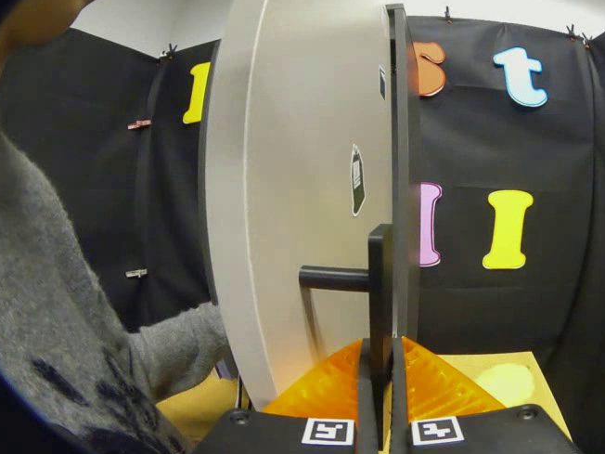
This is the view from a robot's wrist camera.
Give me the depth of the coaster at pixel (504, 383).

51.6 centimeters

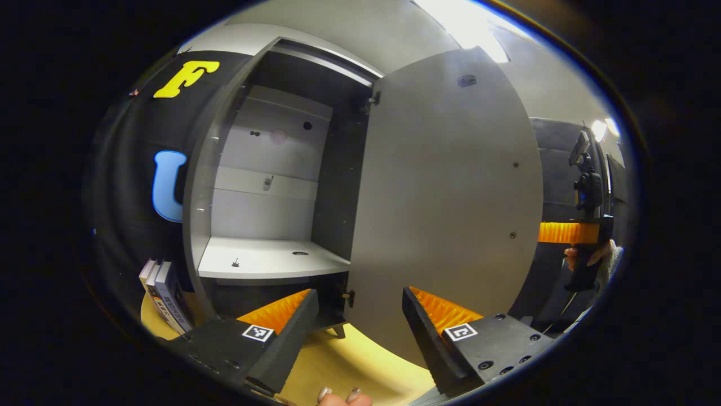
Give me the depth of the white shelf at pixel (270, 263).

35.3 centimeters

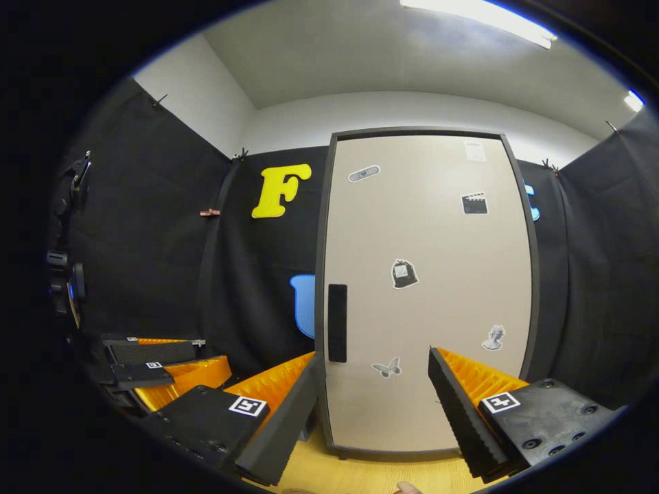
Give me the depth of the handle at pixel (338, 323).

31.0 centimeters

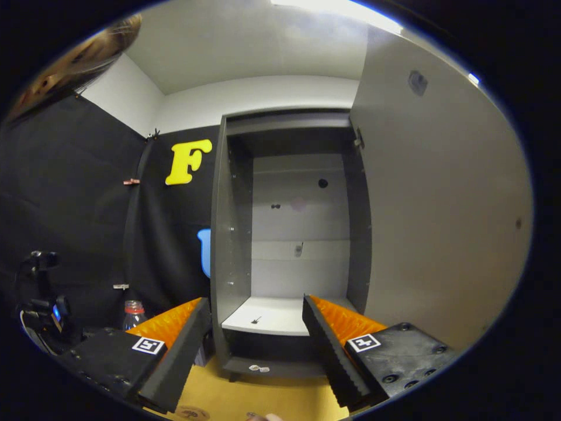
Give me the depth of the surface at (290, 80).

123.8 centimeters

